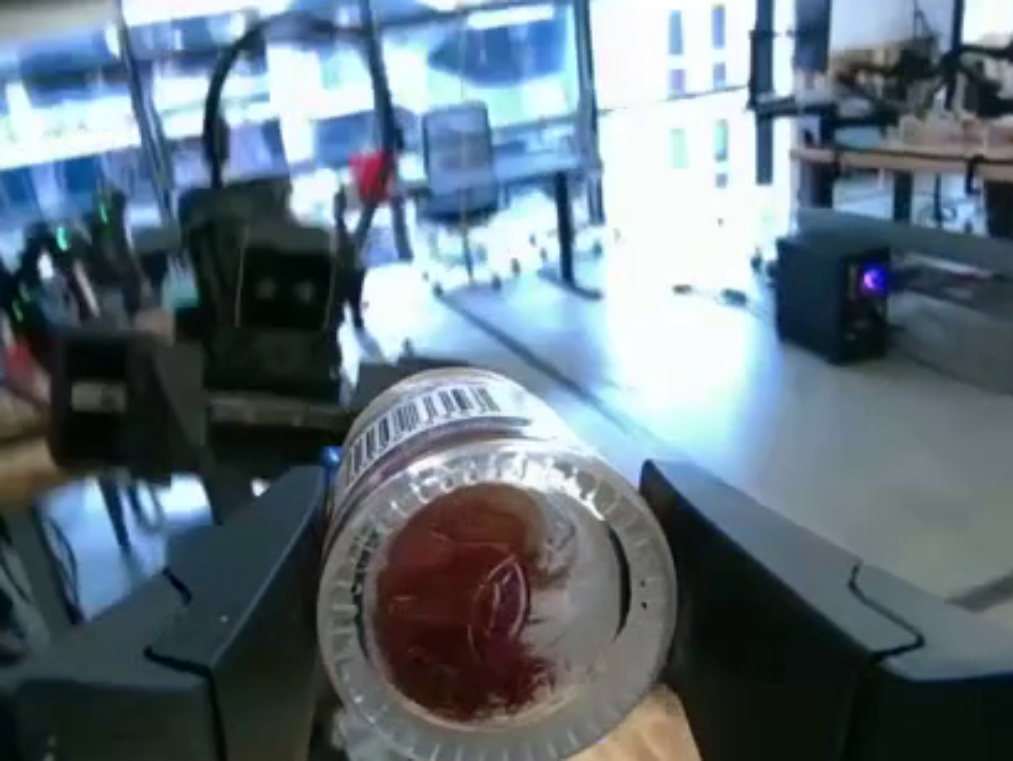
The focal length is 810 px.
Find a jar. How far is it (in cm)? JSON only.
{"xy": [496, 588], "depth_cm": 8.7}
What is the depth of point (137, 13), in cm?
430.7
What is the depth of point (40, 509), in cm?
170.0
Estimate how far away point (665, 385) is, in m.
3.548
